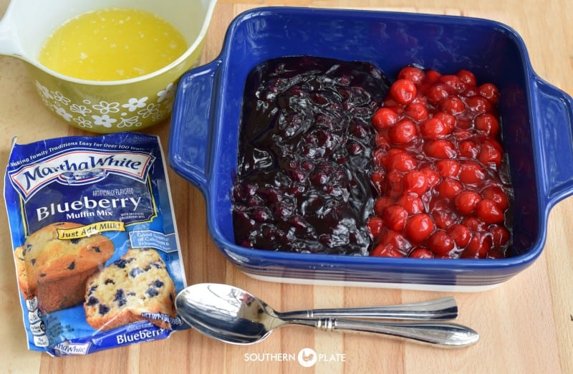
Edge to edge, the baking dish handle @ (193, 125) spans 2.6 cm.
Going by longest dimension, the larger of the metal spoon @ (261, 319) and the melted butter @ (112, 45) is the metal spoon.
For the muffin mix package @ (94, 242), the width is 10.8 cm.
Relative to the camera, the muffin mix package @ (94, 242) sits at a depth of 67.8 cm.
